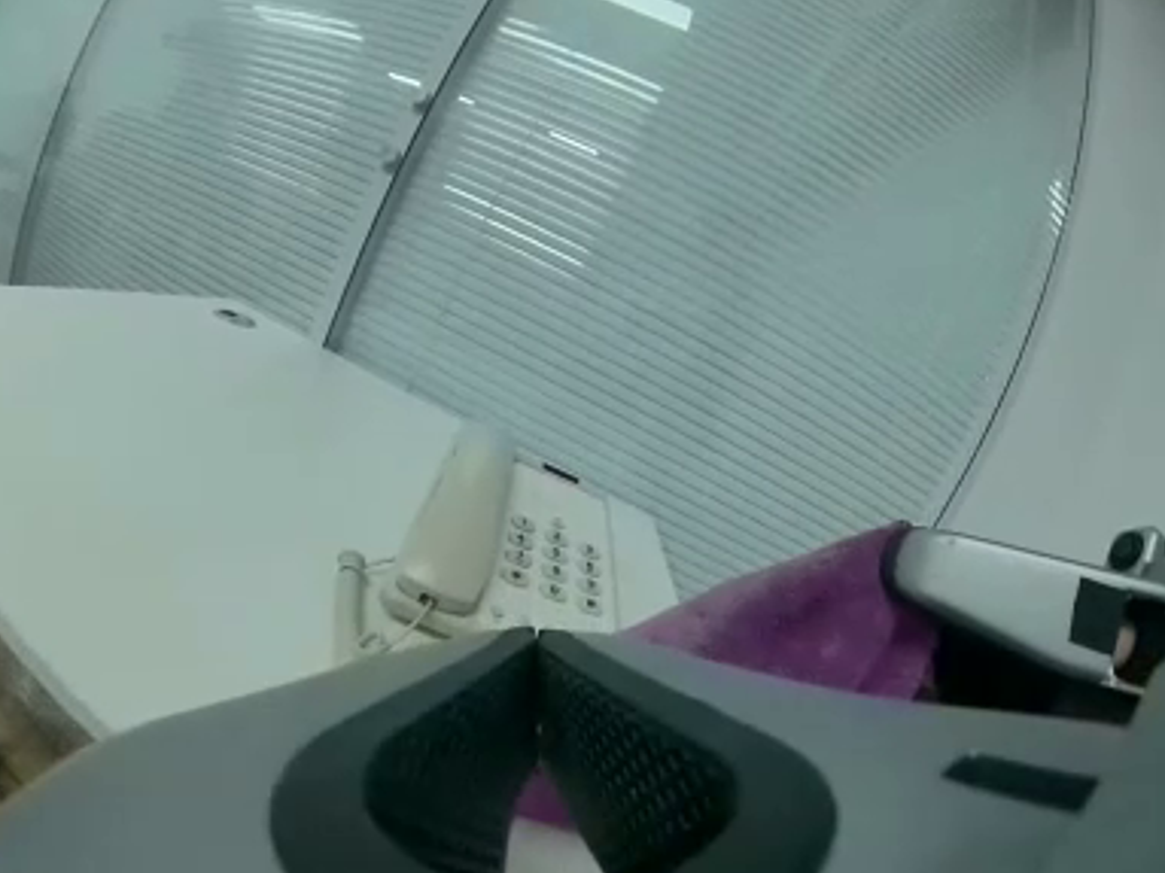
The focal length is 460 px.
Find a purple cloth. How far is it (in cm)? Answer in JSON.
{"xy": [819, 622], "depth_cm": 13.0}
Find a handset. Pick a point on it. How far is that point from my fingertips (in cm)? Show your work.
Where the fingertips would meet: pixel (569, 617), depth ≈ 11.0 cm
Handset: pixel (448, 561), depth ≈ 27.0 cm
Ahead = object depth - fingertip depth = 27.0 - 11.0 = 16.0 cm
Right of the fingertips ≈ -6.2 cm
Down from the fingertips ≈ 4.1 cm
Distance = √(ahead² + right² + down²) = √(16.0² + (-6.2)² + 4.1²) = 17.6 cm
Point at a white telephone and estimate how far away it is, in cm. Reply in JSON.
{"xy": [509, 546], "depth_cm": 33.0}
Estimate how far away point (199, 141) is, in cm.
72.1
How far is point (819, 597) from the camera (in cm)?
13.2
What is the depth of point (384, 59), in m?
0.65
